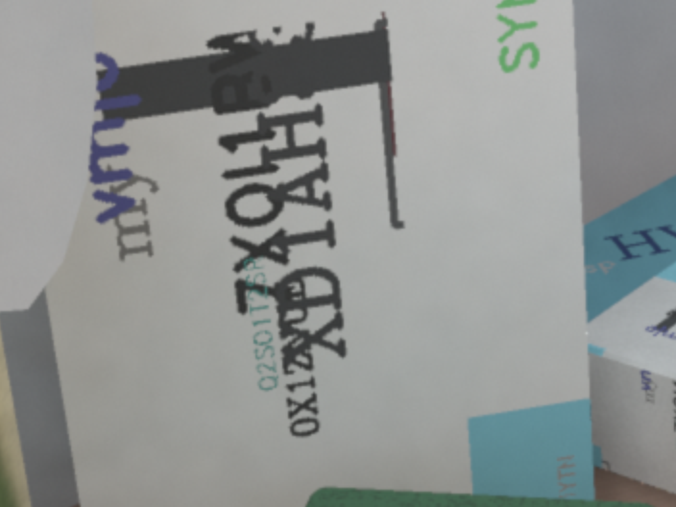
how far the point at (x=494, y=258) from the point at (x=91, y=392)
Options: 34.5 cm | 16.3 cm | 3.6 cm | 7.7 cm
Answer:
7.7 cm
Please tell me the depth of the point at (x=373, y=402) as seen from the camera.
Options: 71.8 cm | 43.9 cm
Answer:
43.9 cm
Roughly how far is the point at (x=181, y=50) from the point at (x=62, y=27) in the actual scene?
Options: 7.4 cm | 14.6 cm
Answer:
7.4 cm
What's the camera's distance to the point at (x=62, y=27)?
Options: 15.4 cm | 33.1 cm
Answer:
33.1 cm
What's the distance to the point at (x=494, y=258) from the camera position?
Options: 22.1 cm | 11.4 cm | 83.8 cm | 43.0 cm
Answer:
43.0 cm
